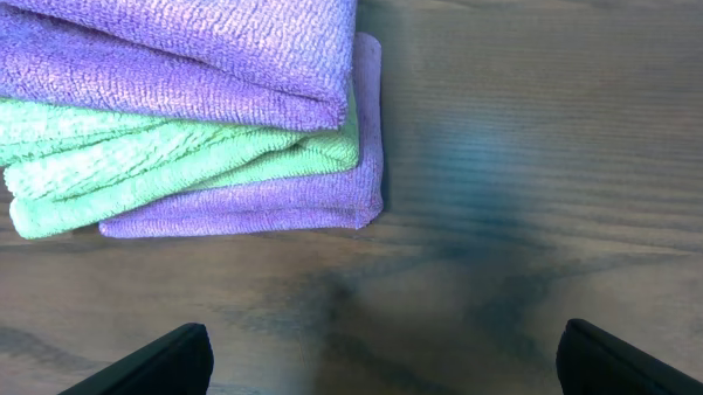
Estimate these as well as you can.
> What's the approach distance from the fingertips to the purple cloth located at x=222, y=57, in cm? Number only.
5.6
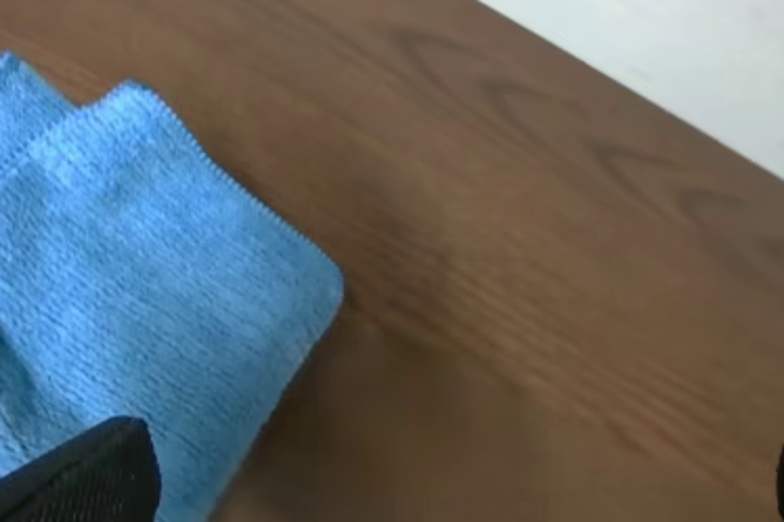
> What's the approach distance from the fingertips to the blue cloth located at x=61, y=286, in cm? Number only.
11.8
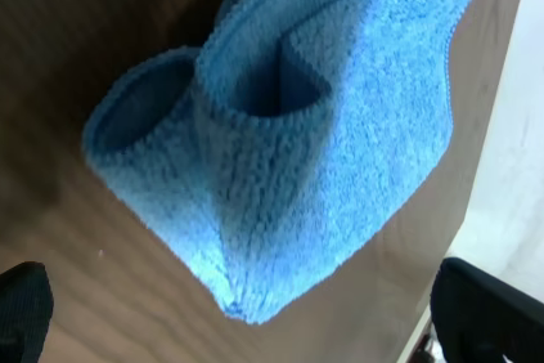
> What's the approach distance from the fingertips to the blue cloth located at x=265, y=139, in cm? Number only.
1.7
